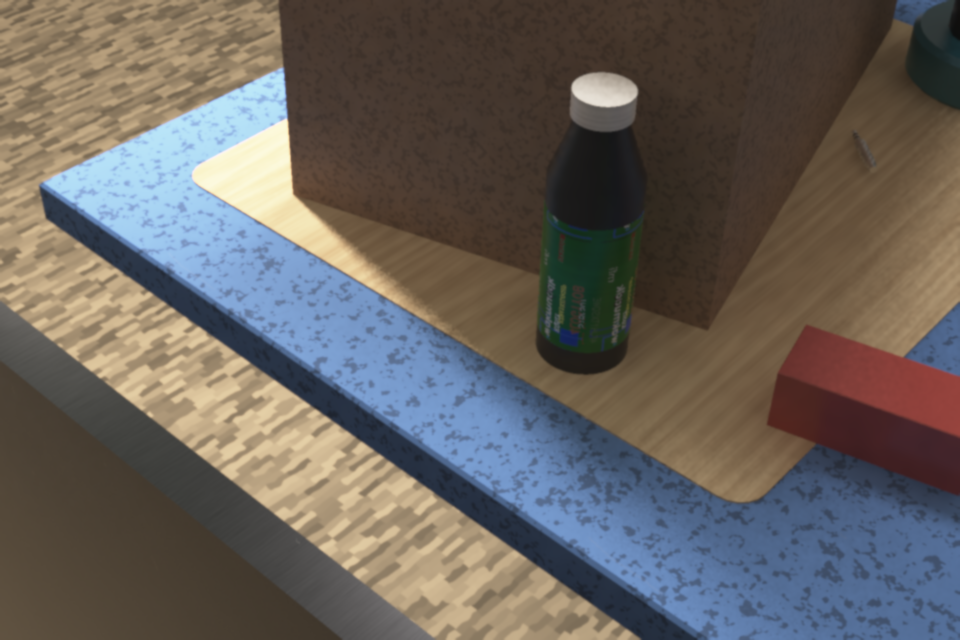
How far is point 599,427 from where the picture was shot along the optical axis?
2.314 feet

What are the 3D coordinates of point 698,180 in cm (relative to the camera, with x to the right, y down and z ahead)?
(10.8, -6.9, 70.9)

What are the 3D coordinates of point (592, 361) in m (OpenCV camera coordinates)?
(0.057, 0.021, 0.727)

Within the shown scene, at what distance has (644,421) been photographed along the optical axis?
70.7 cm

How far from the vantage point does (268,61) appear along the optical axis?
267.4 cm

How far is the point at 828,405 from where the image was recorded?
680 millimetres

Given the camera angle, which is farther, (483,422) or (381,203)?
(381,203)

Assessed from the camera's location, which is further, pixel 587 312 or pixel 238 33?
pixel 238 33

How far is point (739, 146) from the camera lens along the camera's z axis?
27.19 inches

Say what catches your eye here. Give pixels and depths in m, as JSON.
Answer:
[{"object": "bottle", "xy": [592, 230], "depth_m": 0.674}]

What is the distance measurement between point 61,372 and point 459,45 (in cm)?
28.9

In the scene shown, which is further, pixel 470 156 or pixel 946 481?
pixel 470 156

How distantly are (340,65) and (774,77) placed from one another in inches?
9.06

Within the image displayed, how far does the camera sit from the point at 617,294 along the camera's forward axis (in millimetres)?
704

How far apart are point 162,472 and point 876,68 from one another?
2.139ft

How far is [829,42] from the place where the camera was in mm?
821

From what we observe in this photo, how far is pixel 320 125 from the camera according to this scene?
806mm

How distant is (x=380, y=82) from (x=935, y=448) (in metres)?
0.339
